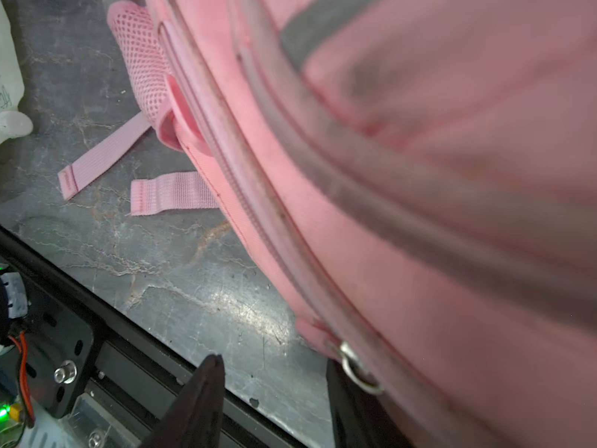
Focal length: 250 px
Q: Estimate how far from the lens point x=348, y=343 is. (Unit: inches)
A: 3 in
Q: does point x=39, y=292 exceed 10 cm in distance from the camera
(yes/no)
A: Yes
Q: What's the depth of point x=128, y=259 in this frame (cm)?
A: 18 cm
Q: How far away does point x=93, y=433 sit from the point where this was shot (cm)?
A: 17 cm
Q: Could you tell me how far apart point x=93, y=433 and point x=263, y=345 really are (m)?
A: 0.15 m
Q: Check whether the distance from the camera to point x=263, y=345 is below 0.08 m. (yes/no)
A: No
